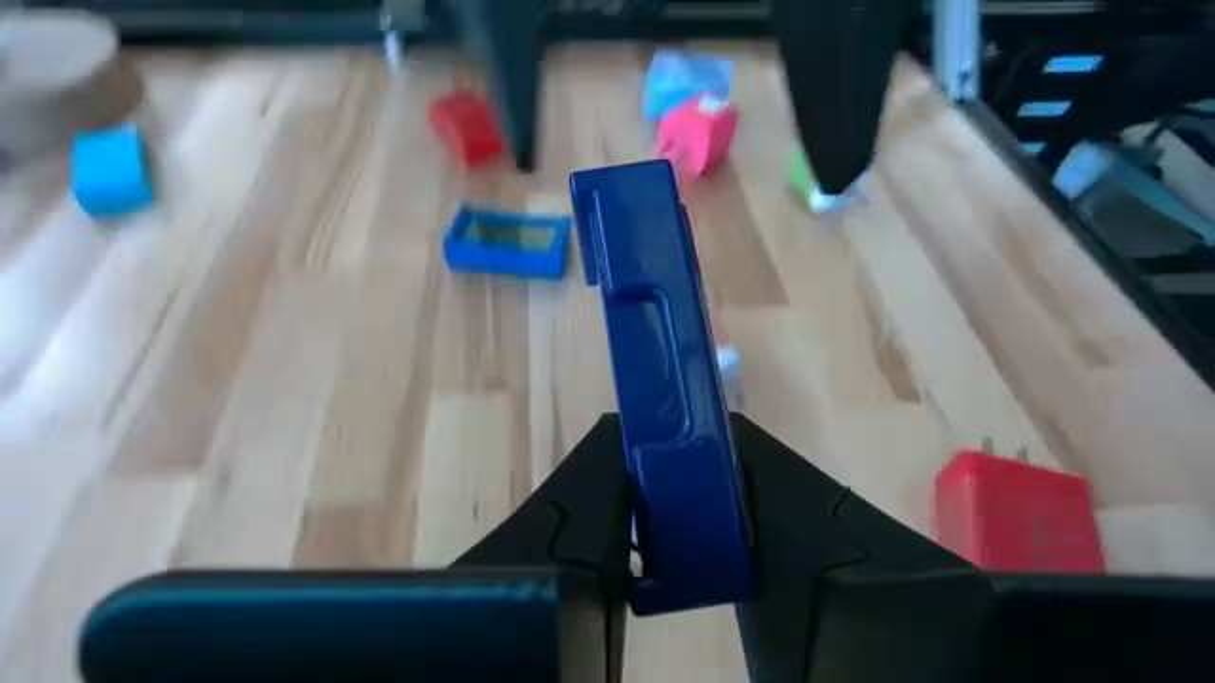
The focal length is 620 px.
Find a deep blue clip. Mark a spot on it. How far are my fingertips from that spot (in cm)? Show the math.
Where the fingertips would meet: at (668, 455), depth ≈ 11.0 cm
Deep blue clip: at (631, 217), depth ≈ 8.8 cm
Forward = object depth - fingertip depth = 8.8 - 11.0 = -2.2 cm
Right of the fingertips ≈ -0.7 cm
Down from the fingertips ≈ -3.8 cm
Distance = sqrt(forward^2 + right^2 + down^2) = sqrt((-2.2)^2 + (-0.7)^2 + (-3.8)^2) = 4.4 cm
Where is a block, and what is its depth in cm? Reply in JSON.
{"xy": [111, 183], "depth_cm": 33.9}
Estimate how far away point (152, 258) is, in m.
0.32
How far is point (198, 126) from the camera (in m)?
0.41
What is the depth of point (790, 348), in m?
0.29
